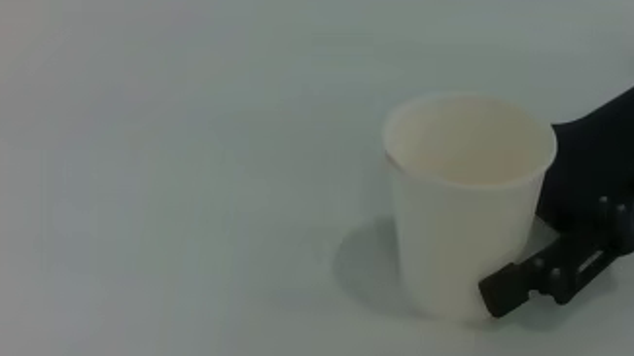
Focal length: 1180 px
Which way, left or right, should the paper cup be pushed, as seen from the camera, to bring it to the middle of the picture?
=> left
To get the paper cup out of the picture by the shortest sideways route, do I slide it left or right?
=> right
